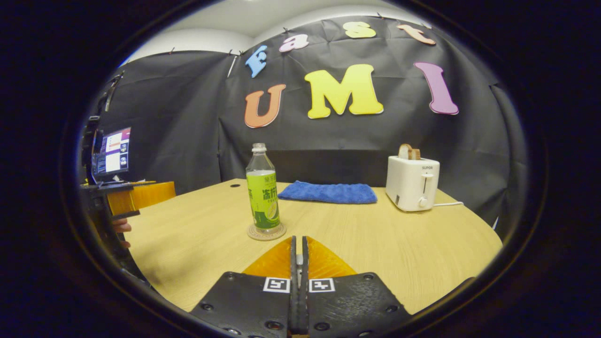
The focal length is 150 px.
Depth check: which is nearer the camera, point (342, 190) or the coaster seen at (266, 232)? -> the coaster seen at (266, 232)
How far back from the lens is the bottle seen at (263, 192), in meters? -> about 0.277 m
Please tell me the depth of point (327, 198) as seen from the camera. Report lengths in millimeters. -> about 499 mm
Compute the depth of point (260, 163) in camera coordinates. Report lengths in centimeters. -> about 28.1 cm
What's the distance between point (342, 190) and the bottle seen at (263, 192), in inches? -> about 14.5 in
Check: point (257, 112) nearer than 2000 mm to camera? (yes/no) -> yes
